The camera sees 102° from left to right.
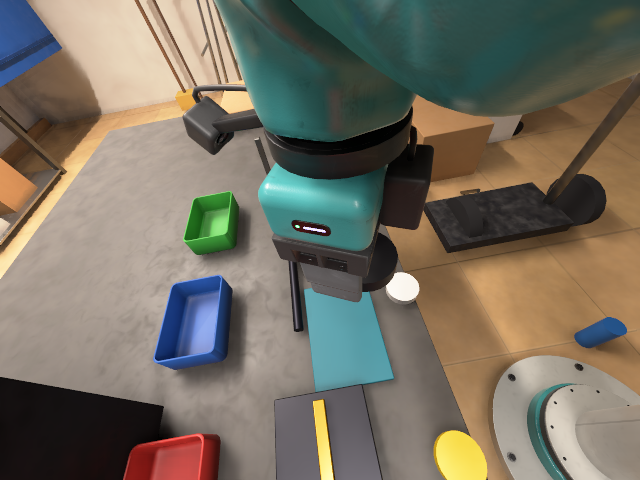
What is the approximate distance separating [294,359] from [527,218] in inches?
53.82

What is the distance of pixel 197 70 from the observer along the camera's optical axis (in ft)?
9.624

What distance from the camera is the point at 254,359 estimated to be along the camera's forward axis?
39.6 centimetres

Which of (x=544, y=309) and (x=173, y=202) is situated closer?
(x=173, y=202)

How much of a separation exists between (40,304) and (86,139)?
127.17 inches

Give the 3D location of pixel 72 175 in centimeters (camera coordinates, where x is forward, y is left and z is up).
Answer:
(234.5, 225.4, 58.8)

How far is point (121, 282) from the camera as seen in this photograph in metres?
0.521

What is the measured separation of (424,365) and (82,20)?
3.978 metres

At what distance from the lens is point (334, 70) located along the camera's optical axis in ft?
0.236

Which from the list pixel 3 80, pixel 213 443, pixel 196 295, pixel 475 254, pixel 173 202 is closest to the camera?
pixel 213 443

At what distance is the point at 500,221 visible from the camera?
1245mm

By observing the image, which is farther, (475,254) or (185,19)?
(185,19)

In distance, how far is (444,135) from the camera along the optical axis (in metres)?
1.438

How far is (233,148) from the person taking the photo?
2.569 feet

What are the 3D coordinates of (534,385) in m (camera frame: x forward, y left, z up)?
(0.927, -0.773, -0.524)

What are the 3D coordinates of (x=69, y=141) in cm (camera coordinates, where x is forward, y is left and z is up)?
(279.9, 272.3, 107.1)

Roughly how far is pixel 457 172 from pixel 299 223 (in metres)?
1.838

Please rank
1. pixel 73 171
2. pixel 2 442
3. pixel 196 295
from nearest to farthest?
pixel 2 442, pixel 196 295, pixel 73 171

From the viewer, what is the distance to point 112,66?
2.798 m

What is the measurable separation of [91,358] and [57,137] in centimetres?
382.2

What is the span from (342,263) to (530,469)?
45.28 inches

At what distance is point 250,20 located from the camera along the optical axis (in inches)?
2.64

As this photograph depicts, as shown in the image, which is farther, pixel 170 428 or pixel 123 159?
pixel 123 159
